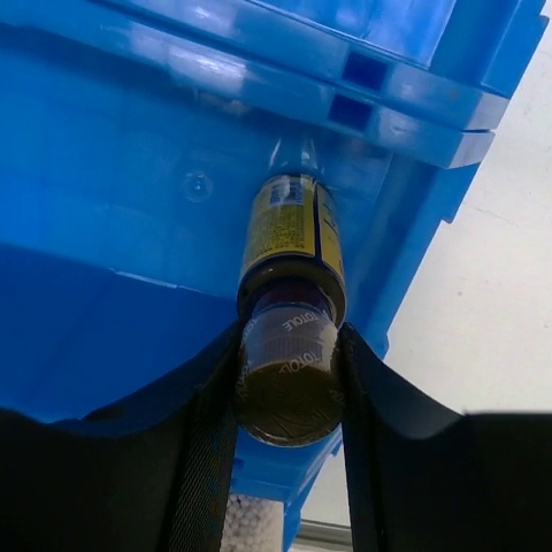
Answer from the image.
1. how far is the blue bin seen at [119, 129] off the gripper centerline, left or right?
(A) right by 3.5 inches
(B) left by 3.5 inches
B
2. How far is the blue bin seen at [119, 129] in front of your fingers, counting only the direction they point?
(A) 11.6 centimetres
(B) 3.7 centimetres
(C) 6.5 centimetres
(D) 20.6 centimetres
A
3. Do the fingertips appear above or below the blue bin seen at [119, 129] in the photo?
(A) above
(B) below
B
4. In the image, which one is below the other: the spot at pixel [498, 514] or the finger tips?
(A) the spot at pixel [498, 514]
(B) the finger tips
A
